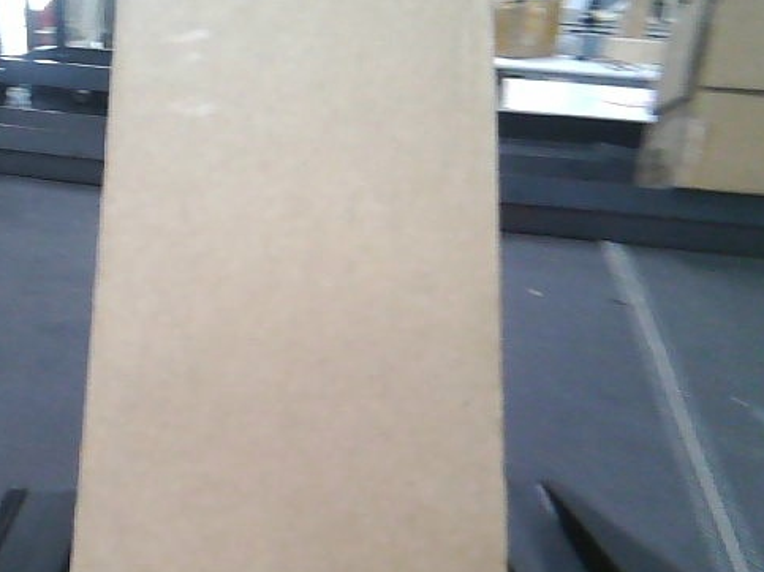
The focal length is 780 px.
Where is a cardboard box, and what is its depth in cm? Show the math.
Position in the image: (296, 367)
Endpoints: (90, 349), (500, 349)
Apparent size = 500 - 90 = 410 px
Actual size ~ 4.5 cm
Depth = focal length * actual size / apparent size = 780 * 4.5 / 410 = 8.6 cm
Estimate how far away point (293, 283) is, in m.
0.09
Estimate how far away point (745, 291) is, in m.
0.94
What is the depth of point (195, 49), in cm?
9.1
